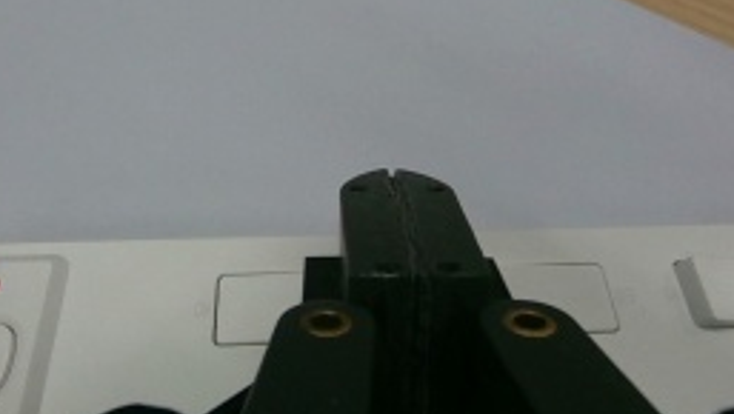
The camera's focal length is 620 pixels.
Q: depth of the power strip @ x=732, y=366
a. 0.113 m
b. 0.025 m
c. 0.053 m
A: a
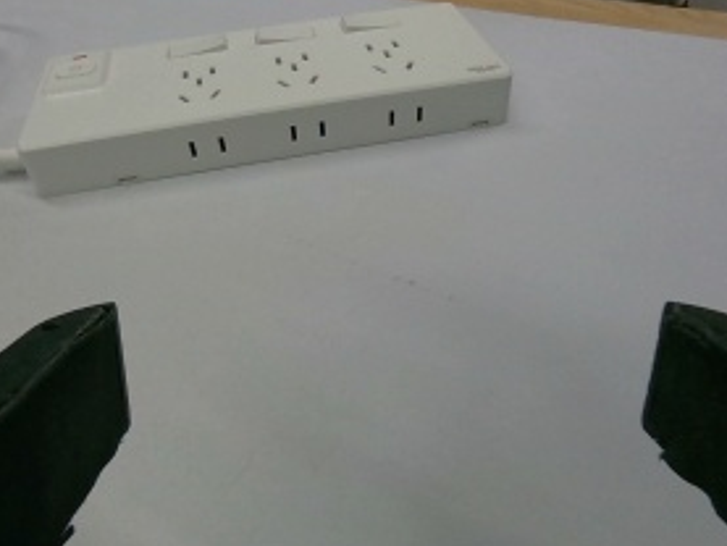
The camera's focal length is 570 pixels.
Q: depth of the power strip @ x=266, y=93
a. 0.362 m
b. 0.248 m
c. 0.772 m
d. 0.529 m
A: b
